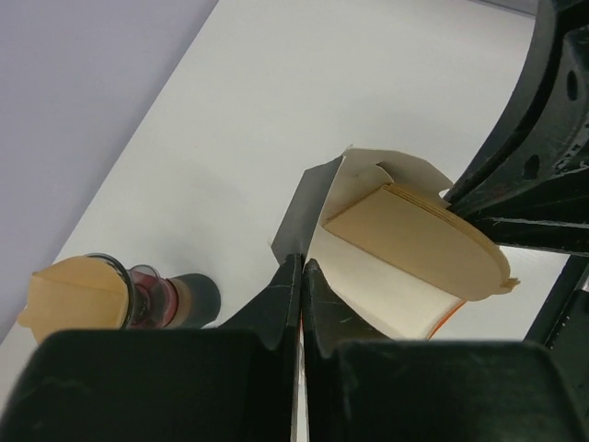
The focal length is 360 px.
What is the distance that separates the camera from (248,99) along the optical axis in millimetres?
621

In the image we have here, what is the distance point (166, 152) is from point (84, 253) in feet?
0.77

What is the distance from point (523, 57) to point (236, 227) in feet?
1.63

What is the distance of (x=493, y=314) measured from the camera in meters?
0.46

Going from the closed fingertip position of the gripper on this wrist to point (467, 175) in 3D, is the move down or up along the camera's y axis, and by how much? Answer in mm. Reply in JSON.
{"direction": "up", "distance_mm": 39}

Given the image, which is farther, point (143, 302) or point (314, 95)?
point (314, 95)

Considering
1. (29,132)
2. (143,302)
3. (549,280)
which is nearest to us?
(143,302)

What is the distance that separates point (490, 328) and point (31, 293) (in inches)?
20.83

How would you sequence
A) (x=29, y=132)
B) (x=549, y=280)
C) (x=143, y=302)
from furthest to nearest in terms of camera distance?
(x=29, y=132) → (x=549, y=280) → (x=143, y=302)

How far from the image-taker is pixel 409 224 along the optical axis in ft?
0.51

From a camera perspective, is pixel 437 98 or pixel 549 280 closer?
pixel 549 280

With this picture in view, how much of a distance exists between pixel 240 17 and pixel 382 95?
318mm

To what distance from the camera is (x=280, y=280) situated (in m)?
0.12

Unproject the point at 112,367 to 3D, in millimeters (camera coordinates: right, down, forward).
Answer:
(-17, 13, 32)

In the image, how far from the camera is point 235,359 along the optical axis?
3.3 cm

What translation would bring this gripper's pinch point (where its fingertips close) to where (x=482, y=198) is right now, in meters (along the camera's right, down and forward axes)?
(0.074, -0.029, -0.002)

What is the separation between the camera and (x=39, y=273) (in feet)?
1.19

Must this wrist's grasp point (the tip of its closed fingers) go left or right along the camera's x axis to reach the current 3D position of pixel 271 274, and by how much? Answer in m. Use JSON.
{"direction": "left", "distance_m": 0.044}

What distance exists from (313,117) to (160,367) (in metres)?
0.58

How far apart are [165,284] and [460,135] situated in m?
0.45

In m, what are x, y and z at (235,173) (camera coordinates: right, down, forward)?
(-0.106, -0.080, 0.597)

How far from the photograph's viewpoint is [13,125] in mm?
503

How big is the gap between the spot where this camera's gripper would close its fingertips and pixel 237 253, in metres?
0.43

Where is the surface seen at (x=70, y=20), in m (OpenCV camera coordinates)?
(-0.322, -0.283, 0.500)

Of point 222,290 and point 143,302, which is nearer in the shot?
point 143,302

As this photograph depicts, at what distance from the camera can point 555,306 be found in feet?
1.46

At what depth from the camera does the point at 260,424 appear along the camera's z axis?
0.167 ft
